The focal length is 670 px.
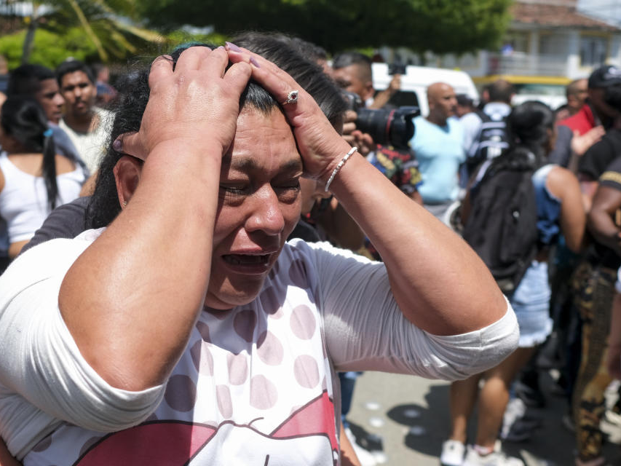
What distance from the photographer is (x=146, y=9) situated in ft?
83.3

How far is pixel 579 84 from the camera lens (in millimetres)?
8066

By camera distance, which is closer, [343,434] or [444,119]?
[343,434]

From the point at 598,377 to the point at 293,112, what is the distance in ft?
10.5

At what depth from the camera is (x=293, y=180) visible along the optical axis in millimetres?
1328

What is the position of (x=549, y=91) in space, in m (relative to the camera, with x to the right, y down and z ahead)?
(12.67, -7.52, 35.89)

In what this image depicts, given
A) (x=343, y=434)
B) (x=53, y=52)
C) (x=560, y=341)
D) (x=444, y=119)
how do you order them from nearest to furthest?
(x=343, y=434), (x=560, y=341), (x=444, y=119), (x=53, y=52)

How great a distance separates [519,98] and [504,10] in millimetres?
4889

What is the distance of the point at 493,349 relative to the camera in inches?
53.4

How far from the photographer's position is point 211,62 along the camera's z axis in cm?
117

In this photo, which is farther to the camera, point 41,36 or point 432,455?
point 41,36

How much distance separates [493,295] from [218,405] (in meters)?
0.58

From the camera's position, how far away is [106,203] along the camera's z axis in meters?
1.47

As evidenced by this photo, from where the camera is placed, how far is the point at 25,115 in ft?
11.9

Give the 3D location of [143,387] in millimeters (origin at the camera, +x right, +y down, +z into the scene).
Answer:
(-240, 222, 957)

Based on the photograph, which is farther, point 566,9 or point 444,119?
point 566,9

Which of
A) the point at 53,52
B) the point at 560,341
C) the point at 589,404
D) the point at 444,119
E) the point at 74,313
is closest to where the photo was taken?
the point at 74,313

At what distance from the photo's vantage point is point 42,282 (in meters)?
1.06

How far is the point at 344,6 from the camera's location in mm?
23705

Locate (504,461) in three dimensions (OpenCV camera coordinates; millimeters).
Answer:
(1119, 1324, 3903)

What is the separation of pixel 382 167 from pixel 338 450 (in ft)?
7.91

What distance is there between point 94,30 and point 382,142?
1598cm

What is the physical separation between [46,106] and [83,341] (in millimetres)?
4167
